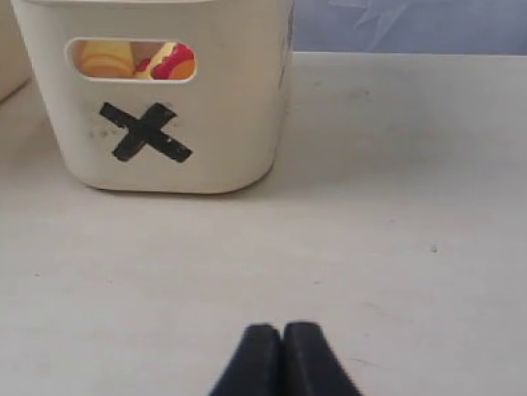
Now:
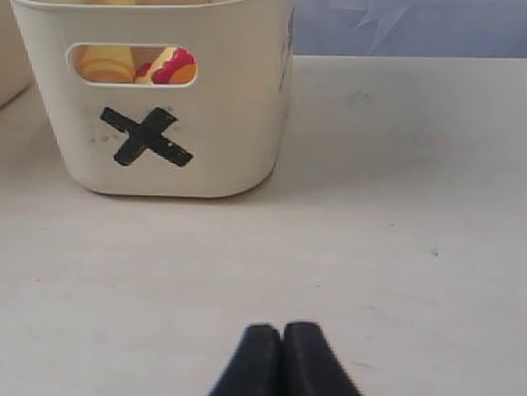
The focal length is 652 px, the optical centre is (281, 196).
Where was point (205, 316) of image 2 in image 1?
[203, 313]
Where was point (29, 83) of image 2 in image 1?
[28, 78]
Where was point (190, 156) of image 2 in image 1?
[189, 152]
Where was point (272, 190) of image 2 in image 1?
[272, 186]
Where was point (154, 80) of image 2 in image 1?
[153, 75]
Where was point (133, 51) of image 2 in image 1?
[132, 46]
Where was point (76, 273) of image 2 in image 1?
[74, 268]
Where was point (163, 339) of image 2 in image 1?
[162, 335]
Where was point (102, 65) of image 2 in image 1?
[102, 60]
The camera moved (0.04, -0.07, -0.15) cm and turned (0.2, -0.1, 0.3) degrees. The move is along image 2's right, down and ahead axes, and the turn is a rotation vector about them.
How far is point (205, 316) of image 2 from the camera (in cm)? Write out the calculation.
Same point in image 1: (203, 313)
Lens distortion: small
With the camera's turn undone = (203, 313) rotated by (-0.2, 0.1, -0.3) degrees = (205, 316)
Disparity in x = 205 − 205 = 0 px, too small to triangulate
Depth ≈ 37.0 cm
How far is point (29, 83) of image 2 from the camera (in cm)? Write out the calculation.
Same point in image 1: (28, 78)
Lens distortion: small
With the camera's turn undone = (28, 78) rotated by (-0.2, 0.1, -0.3) degrees = (29, 82)
Disparity in y = 82 − 83 = -1 px, too small to triangulate
Depth ≈ 63.8 cm
